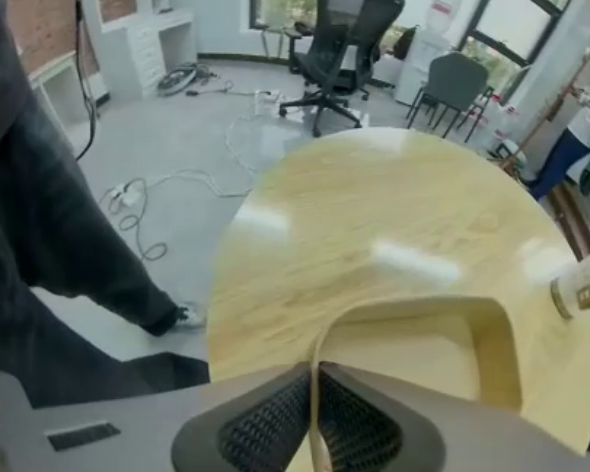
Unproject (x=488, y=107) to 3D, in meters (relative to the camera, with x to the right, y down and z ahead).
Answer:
(2.095, -1.492, 1.745)

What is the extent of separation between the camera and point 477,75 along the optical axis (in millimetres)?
1060

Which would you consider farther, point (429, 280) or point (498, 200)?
point (498, 200)

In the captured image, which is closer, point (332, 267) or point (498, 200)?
point (332, 267)

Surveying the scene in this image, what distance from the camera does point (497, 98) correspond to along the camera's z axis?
1.738 meters

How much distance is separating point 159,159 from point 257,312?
1581 millimetres

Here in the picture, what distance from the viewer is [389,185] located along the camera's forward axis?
246 millimetres

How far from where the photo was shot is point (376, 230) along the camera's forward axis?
8.18 inches

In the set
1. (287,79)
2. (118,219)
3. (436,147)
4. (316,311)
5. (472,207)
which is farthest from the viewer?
(287,79)

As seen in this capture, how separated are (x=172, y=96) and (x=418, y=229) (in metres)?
2.458

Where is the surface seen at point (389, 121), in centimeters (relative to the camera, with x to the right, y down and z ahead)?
(85.5, -107.7, 182.5)

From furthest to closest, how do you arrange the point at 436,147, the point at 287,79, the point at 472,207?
the point at 287,79, the point at 436,147, the point at 472,207

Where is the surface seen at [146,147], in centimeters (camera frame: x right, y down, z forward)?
(-107.3, -64.4, 140.6)

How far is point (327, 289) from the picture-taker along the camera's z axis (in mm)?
173

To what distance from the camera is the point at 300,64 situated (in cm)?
125.1

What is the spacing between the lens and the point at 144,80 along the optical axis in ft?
5.901

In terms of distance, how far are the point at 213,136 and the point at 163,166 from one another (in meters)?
0.407

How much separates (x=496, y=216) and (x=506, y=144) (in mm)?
2716

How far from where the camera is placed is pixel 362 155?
0.272 metres

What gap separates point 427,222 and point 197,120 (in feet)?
6.136

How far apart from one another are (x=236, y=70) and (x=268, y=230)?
2784mm

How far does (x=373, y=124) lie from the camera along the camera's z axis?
1.755 m

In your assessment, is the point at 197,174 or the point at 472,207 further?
the point at 197,174
